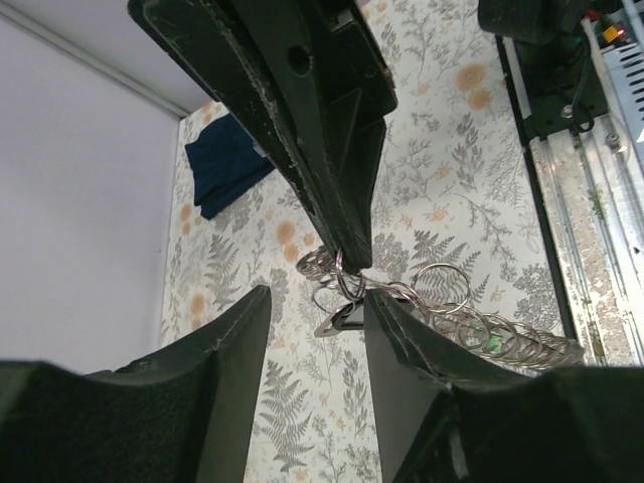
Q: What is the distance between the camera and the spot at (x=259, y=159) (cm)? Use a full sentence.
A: In this image, the depth of the spot at (x=259, y=159) is roughly 70.3 centimeters.
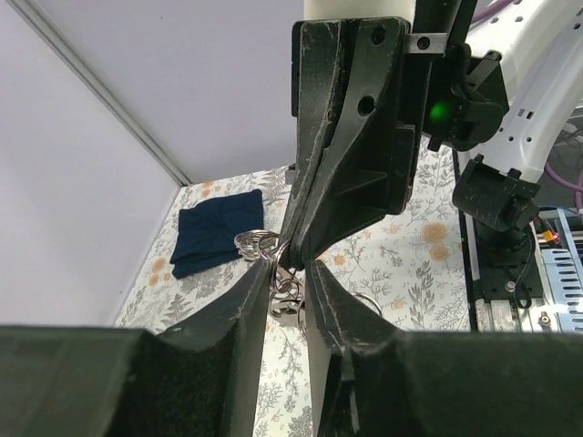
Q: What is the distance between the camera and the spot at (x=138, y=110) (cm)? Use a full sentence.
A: In this image, the depth of the spot at (x=138, y=110) is roughly 87.1 centimeters.
